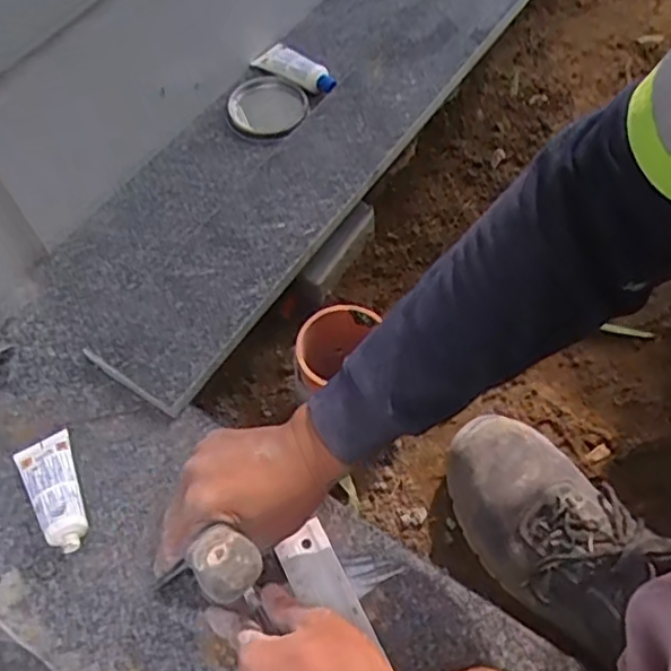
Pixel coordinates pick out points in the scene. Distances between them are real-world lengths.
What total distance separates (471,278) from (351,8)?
61.0 centimetres

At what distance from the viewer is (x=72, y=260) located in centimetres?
66.7

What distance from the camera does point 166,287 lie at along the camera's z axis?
62.4cm

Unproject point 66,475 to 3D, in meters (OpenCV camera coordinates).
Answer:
(-0.212, 0.110, 0.539)

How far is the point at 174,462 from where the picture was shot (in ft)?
1.851

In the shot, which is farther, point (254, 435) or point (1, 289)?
point (1, 289)

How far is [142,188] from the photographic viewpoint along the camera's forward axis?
0.718 metres

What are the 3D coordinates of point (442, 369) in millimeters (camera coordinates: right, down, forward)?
(64, 21, 408)

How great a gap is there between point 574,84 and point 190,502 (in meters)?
0.816

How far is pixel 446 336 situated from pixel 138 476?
0.965ft

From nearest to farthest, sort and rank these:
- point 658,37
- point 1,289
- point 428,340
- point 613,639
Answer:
point 428,340 < point 613,639 < point 1,289 < point 658,37

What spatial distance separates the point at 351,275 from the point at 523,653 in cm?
41.4

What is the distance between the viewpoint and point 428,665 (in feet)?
1.593

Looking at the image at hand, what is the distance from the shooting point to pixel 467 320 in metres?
0.398

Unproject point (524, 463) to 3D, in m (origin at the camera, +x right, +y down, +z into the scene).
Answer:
(0.159, 0.108, 0.577)

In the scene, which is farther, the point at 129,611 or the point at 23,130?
the point at 23,130

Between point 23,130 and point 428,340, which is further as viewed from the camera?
point 23,130

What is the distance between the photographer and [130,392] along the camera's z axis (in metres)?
0.589

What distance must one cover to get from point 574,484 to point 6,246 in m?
0.546

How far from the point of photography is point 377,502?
623mm

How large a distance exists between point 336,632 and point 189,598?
0.140 m

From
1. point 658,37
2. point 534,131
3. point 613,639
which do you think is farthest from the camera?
point 658,37

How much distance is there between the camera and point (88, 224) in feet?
2.252
